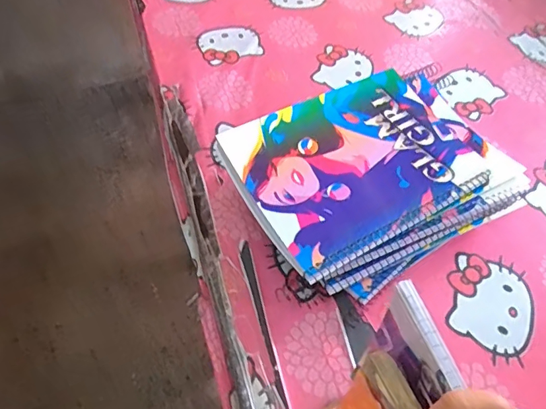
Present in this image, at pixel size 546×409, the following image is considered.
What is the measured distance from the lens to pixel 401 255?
15.64 inches

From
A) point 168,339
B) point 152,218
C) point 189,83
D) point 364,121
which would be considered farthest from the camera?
point 152,218

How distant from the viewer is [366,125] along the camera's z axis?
0.441 meters

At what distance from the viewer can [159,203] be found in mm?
1609

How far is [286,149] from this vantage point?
416mm

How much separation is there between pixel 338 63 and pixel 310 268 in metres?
0.331

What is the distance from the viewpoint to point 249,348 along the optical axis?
0.372 meters

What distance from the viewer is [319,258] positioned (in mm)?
361

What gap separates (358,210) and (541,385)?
7.46 inches

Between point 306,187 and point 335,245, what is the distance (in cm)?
5.7

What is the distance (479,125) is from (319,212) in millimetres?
259

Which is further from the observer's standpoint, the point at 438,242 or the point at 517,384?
the point at 438,242

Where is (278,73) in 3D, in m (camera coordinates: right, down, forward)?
(0.006, -0.155, 0.575)

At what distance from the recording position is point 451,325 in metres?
0.390

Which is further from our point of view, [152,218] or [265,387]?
[152,218]

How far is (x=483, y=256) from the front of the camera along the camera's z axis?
0.432 m

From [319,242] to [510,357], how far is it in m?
0.175

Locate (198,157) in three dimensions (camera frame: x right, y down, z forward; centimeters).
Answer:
(-7.5, -4.7, 48.4)

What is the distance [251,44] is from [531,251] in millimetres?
393

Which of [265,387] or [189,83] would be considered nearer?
[265,387]

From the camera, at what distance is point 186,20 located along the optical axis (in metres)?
0.625

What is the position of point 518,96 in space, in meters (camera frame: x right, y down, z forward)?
(0.288, -0.127, 0.568)

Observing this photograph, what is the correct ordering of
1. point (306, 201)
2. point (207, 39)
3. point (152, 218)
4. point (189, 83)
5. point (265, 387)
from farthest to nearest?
point (152, 218) > point (207, 39) > point (189, 83) > point (306, 201) > point (265, 387)
